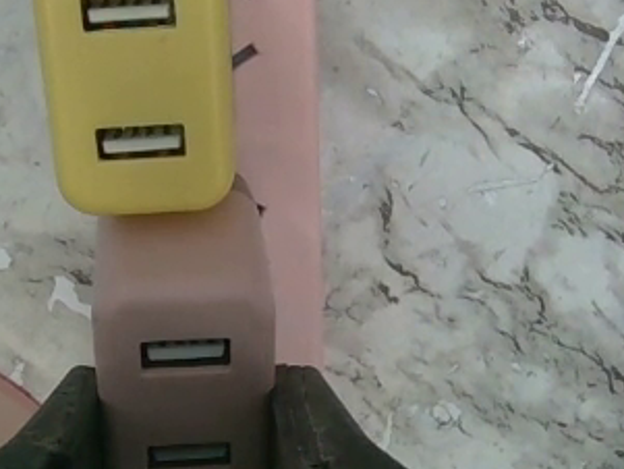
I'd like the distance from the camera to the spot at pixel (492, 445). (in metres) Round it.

Around 0.24 metres

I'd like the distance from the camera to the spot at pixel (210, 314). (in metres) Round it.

Around 0.12 metres

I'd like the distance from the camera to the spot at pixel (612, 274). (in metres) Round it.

Around 0.22 metres

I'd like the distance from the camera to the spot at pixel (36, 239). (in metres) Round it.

Around 0.20 metres

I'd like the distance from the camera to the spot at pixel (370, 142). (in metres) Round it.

Around 0.20 metres

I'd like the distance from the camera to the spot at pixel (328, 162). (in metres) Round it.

Around 0.21 metres

